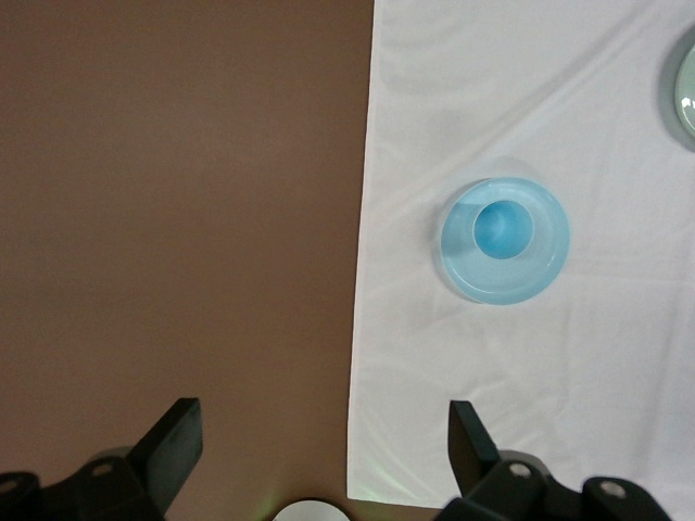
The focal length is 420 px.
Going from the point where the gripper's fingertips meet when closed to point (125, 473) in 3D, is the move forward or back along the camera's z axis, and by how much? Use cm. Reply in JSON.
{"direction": "back", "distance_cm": 6.0}

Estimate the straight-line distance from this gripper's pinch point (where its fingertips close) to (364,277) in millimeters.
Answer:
462

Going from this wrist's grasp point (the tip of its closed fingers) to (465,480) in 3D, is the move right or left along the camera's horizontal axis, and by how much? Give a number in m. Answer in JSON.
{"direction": "right", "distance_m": 0.046}

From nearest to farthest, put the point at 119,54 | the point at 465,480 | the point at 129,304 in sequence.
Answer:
the point at 465,480 → the point at 119,54 → the point at 129,304

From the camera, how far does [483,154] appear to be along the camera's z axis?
0.59 metres

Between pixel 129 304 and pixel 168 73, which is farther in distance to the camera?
pixel 129 304

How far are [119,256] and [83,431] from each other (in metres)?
0.30

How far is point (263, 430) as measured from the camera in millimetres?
671

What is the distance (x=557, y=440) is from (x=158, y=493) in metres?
0.70

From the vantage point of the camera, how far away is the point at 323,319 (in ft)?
2.09

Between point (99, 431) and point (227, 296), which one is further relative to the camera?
point (99, 431)

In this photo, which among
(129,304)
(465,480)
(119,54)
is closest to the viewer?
(465,480)

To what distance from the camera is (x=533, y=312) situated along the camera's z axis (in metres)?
0.63

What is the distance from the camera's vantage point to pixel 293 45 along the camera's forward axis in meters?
0.57

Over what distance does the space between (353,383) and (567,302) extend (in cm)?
34.5

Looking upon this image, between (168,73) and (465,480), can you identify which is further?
(168,73)

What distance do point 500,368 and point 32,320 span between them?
0.73 meters

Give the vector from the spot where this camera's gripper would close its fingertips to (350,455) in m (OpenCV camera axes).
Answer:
(0.009, 0.244, 0.511)

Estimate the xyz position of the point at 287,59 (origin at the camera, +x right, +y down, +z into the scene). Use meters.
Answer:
(-0.087, -0.282, 0.573)

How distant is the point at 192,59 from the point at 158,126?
0.10 meters

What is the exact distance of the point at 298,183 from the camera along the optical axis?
0.60 metres

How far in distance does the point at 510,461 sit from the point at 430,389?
56.7cm

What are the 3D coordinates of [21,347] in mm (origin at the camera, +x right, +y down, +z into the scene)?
(-516, 130, 653)

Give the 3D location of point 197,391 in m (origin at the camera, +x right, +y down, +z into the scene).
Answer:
(-0.242, 0.199, 0.661)

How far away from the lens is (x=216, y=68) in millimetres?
577

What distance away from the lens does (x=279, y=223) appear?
2.008 ft

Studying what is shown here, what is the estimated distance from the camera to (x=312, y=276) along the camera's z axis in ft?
2.05
